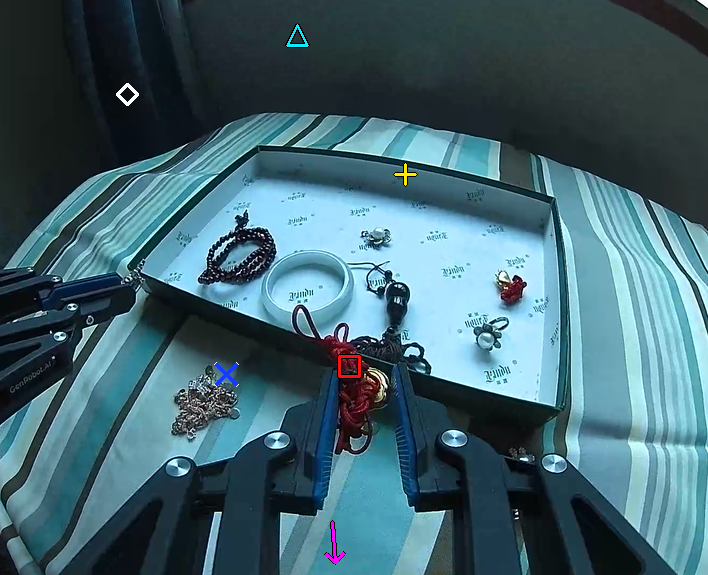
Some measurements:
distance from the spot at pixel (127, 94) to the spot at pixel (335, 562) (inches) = 39
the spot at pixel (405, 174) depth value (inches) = 12
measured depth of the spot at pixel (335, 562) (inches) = 5
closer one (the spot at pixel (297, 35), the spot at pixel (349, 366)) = spot at pixel (349, 366)
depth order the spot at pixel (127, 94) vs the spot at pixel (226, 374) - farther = spot at pixel (127, 94)
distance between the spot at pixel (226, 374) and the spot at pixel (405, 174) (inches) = 10
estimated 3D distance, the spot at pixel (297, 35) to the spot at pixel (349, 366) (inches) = 31
